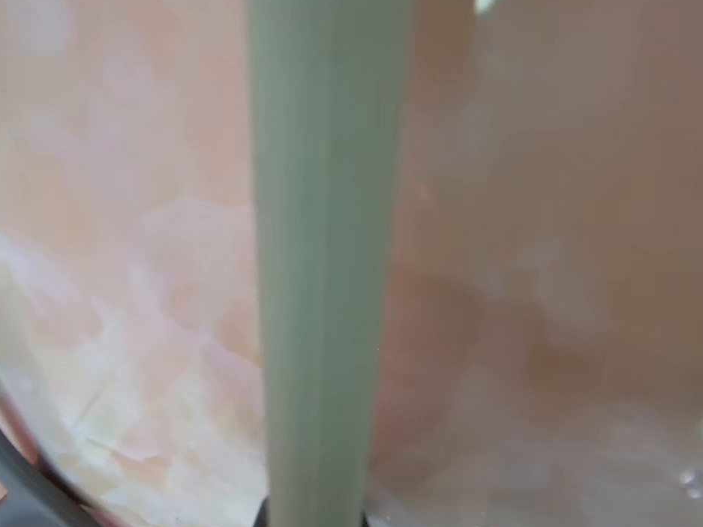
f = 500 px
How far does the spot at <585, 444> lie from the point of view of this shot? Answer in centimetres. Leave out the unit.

7.0

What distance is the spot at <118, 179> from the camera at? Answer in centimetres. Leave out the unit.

7.5

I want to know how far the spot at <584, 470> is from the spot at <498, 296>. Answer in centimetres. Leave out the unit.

2.8

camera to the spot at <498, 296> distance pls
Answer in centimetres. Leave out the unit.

6.2

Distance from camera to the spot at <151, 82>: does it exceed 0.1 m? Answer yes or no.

no

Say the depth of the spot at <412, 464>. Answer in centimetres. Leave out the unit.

8.5

